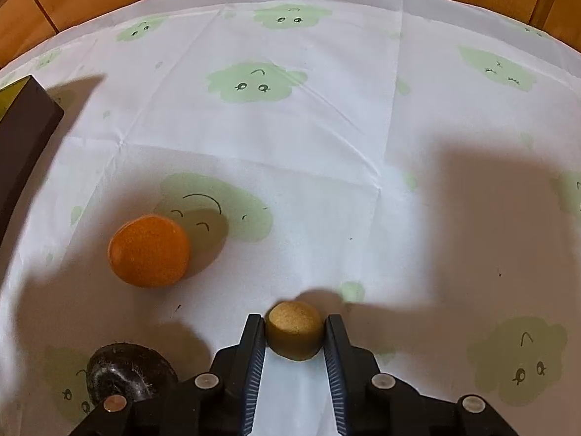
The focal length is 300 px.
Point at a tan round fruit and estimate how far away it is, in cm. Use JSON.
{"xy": [295, 331], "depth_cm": 11.2}
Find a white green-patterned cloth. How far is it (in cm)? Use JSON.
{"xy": [403, 159], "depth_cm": 15.1}
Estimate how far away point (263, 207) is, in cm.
14.9
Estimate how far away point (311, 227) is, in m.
0.143
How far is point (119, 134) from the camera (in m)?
0.179
